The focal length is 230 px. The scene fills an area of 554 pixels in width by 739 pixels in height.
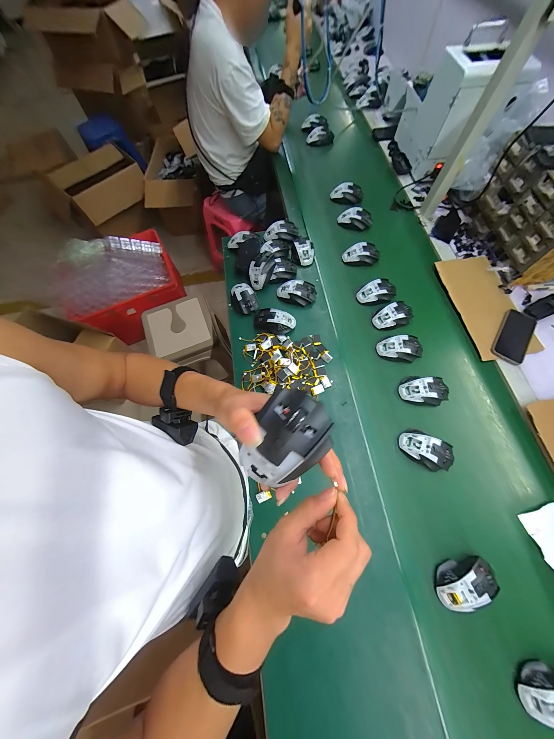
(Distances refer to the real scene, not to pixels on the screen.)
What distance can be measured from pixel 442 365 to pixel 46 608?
0.79 metres

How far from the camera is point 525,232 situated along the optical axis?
63.8 centimetres

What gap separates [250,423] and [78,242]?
1.96 meters

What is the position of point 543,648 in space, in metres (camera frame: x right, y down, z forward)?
(0.487, 0.509, 0.427)

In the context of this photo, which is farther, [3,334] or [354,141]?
[354,141]

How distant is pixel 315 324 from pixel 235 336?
0.24m

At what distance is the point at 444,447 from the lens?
1.742 feet

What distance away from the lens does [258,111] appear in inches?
33.25

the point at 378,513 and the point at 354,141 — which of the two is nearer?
the point at 378,513

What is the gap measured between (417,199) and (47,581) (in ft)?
4.07

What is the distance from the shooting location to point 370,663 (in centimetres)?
41.7

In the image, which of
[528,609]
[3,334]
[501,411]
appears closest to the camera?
[3,334]

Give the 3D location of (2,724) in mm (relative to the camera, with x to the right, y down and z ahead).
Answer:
(-140, 181, 119)

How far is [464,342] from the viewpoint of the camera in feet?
2.14

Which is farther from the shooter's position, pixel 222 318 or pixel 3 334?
pixel 222 318

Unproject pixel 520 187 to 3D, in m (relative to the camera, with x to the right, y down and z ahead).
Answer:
(0.665, -0.498, 0.638)

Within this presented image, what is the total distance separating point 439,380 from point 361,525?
0.40 m

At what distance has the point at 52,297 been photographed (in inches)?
48.55

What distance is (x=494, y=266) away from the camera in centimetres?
72.1

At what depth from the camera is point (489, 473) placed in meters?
0.55

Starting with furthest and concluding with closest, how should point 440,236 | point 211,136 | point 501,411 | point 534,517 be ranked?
point 211,136
point 440,236
point 501,411
point 534,517

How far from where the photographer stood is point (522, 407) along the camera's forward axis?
1.912 ft

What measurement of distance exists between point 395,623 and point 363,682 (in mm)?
105
